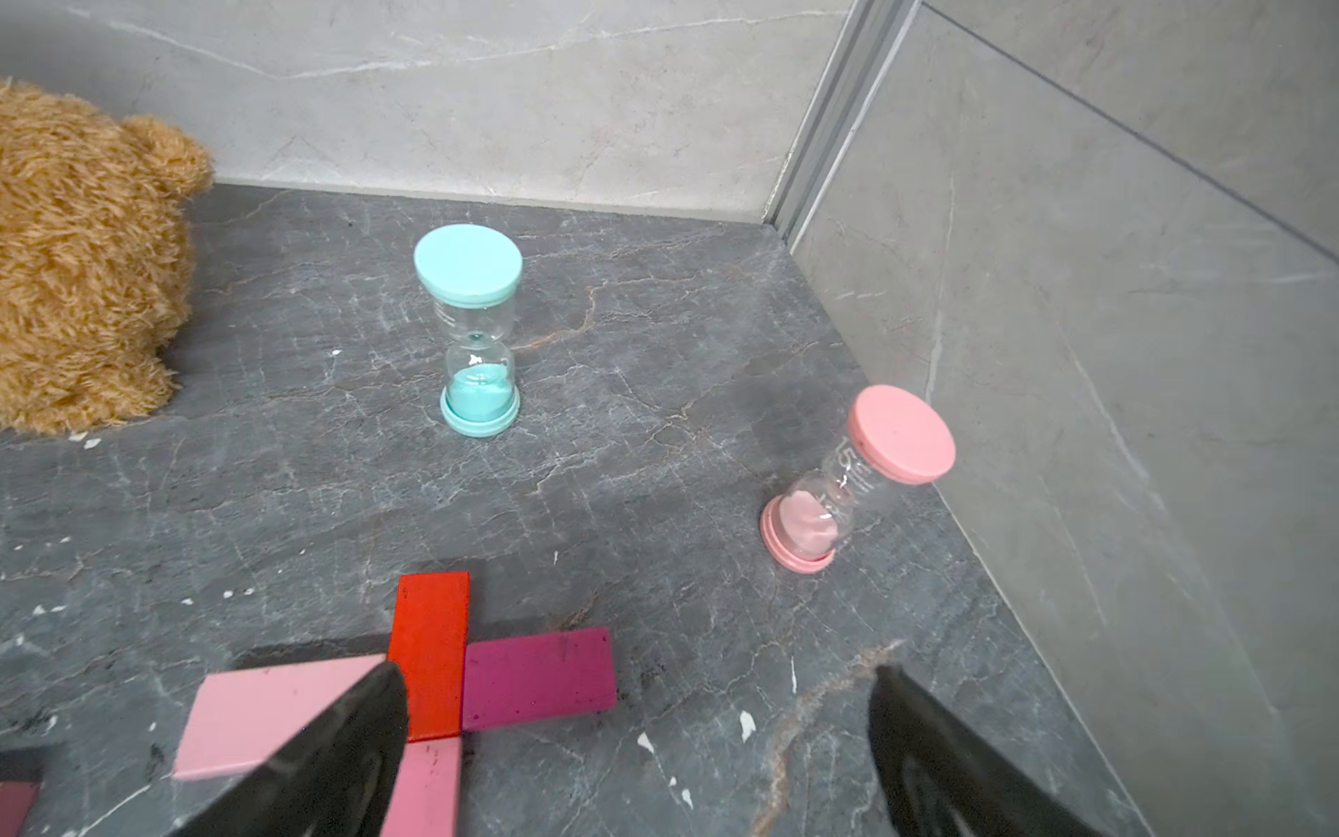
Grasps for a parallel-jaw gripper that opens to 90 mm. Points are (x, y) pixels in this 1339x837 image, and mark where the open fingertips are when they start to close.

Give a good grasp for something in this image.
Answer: [[810, 416], [921, 526]]

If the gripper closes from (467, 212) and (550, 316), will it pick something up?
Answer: No

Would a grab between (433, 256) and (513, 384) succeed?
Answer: Yes

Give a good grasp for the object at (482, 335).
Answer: [[397, 315], [543, 312]]

